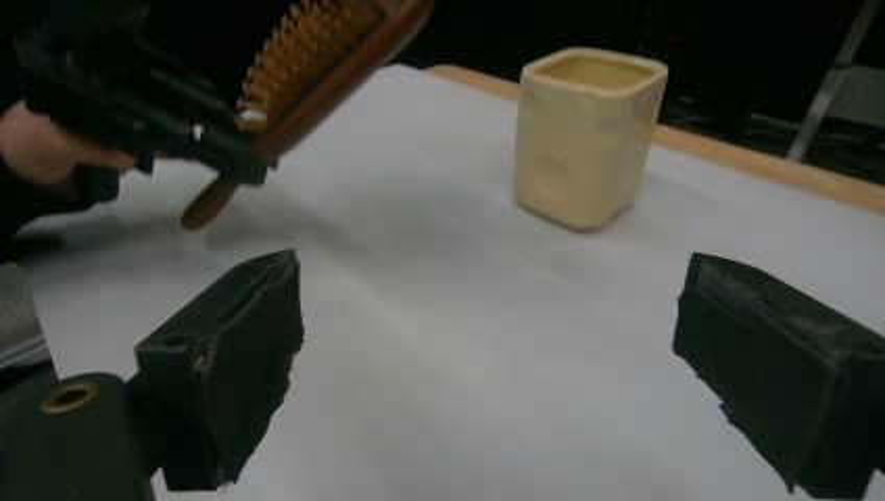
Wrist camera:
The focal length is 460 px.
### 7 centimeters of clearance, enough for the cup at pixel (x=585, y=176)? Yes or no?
no

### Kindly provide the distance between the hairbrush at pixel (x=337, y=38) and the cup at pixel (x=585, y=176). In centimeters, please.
Straight-line distance, the hairbrush at pixel (x=337, y=38) to the cup at pixel (x=585, y=176): 18.1 centimeters.

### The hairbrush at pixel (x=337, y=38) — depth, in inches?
The hairbrush at pixel (x=337, y=38) sits 9.2 inches from the camera.

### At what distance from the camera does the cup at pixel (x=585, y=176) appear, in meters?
Looking through the camera, the cup at pixel (x=585, y=176) is about 0.312 meters away.

